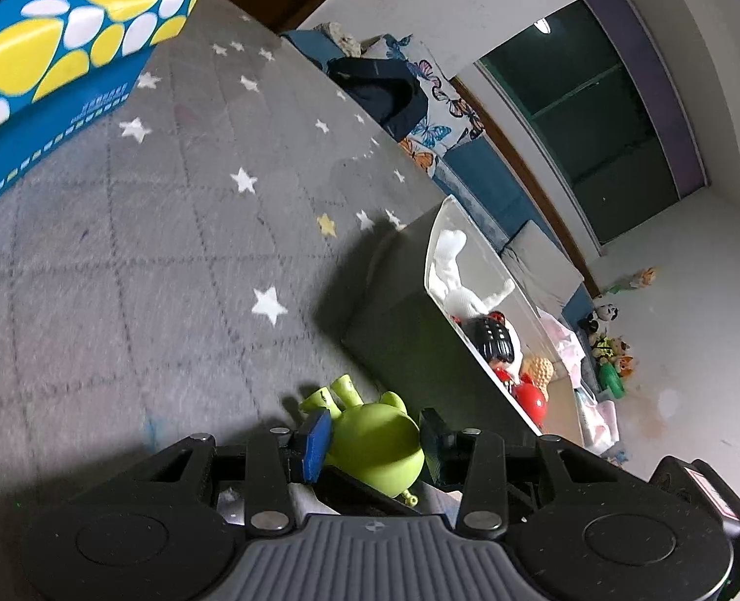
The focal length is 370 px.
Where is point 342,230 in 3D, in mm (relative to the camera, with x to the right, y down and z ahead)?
(-23, -59, 303)

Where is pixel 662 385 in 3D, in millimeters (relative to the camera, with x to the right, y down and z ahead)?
(1912, 514, 1762)

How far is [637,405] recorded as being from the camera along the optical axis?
1.84 meters

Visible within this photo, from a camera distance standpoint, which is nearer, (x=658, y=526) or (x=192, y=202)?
(x=658, y=526)

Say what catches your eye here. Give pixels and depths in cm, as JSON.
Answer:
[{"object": "round green alien toy", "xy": [374, 447], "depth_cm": 14.9}]

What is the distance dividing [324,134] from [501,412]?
0.33 meters

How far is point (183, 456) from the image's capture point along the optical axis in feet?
0.27

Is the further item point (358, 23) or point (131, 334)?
point (358, 23)

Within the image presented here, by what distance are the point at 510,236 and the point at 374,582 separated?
223.2 centimetres

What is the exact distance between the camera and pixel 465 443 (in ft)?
0.35

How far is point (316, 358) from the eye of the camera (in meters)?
0.21

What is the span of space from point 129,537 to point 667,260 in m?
3.26

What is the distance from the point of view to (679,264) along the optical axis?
2.08 m

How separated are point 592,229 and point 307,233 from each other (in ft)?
10.67

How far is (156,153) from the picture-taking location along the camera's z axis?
188 mm

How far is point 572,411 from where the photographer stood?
371mm

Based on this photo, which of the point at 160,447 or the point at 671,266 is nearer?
the point at 160,447

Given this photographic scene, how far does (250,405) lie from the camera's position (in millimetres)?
164
